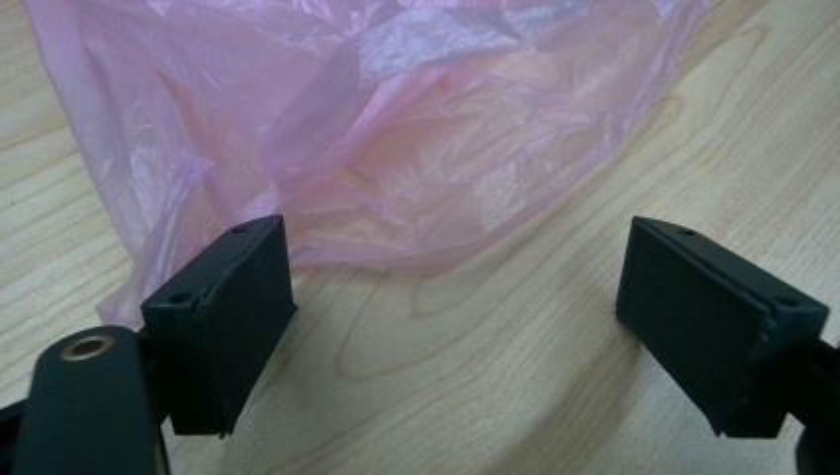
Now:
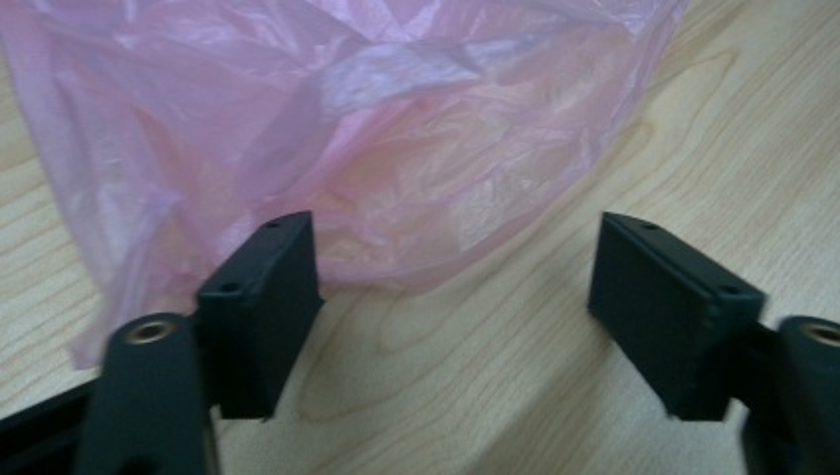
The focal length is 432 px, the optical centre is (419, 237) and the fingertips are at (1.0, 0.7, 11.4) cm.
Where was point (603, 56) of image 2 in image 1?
[628, 39]
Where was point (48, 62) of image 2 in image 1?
[76, 30]
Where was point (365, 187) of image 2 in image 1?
[385, 165]
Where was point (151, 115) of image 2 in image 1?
[180, 84]
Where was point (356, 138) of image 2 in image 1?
[380, 114]
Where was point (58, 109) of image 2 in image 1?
[87, 77]
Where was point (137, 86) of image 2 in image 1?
[167, 56]
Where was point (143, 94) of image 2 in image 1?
[175, 60]
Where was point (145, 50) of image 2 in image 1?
[178, 16]
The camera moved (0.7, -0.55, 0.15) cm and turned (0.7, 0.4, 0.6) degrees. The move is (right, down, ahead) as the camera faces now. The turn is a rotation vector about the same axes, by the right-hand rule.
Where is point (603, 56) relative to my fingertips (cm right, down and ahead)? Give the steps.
Match in image 1: (628, 39)
Lens distortion: small
Corrected for the turn = (628, 39) rotated by (-0.7, -0.4, -0.6) degrees = (621, 44)
Shift in x = 621 − 603 = 18 px
Pixels from centre = 621 − 419 = 202 px
Depth = (focal length × move right − pixels from centre × move ahead) / shift = (432 × 0.7 − 202 × 0.15) / 18 = (302.4 − 30.3) / 18 = 272.1 / 18 = 15.1 cm
Right of the camera = (x − centre x) × depth / focal length = (603 − 419) × 15.1 / 432 = 6.4 cm
Down from the camera = (y − centre y) × depth / focal length = (56 − 237) × 15.1 / 432 = -6.3 cm
From the fingertips = (right, down, depth) − fingertips = (6.4, -6.3, 15.1) − (1.0, 0.7, 11.4) = (5.4, -7.0, 3.7) cm
If I closed now, would that point be between the fingertips? no
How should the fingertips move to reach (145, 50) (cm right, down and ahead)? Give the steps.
Match in image 1: (178, 16)
Lens distortion: small
Corrected for the turn = (178, 16) rotated by (-0.7, -0.4, -0.6) degrees = (173, 24)
Shift in x = 173 − 145 = 28 px
Pixels from centre = 173 − 419 = -246 px
Depth = (focal length × move right − pixels from centre × move ahead) / shift = (432 × 0.7 − (-246) × 0.15) / 28 = (302.4 − (-36.9)) / 28 = 339.3 / 28 = 12.1 cm
Right of the camera = (x − centre x) × depth / focal length = (145 − 419) × 12.1 / 432 = -7.7 cm
Down from the camera = (y − centre y) × depth / focal length = (50 − 237) × 12.1 / 432 = -5.2 cm
From the fingertips = (right, down, depth) − fingertips = (-7.7, -5.2, 12.1) − (1.0, 0.7, 11.4) = (-8.7, -5.9, 0.7) cm
If I closed now, would that point be between the fingertips? no
